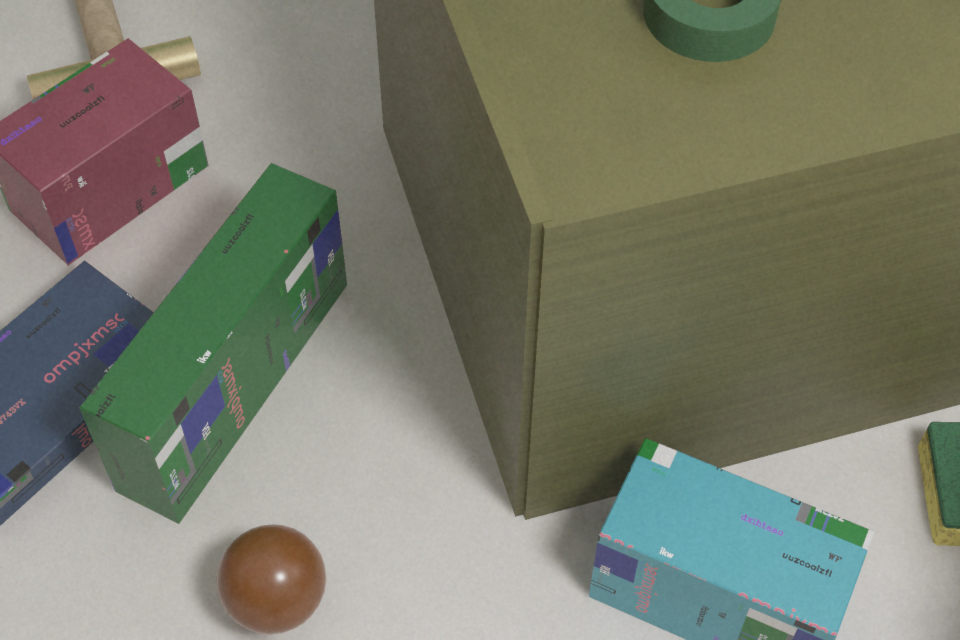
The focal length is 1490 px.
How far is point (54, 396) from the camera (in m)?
0.85
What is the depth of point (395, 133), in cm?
94.0
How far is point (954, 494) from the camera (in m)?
0.81
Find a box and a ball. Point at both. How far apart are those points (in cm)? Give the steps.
Box: at (219, 343), depth ≈ 78.4 cm
Ball: at (271, 579), depth ≈ 75.4 cm
Difference across the image ≈ 12.3 cm
Depth difference = 78.4 − 75.4 = 3.0 cm
Straight-line distance = √(difference across the image² + depth difference²) = √(12.3² + 3.0²) = 12.7 cm
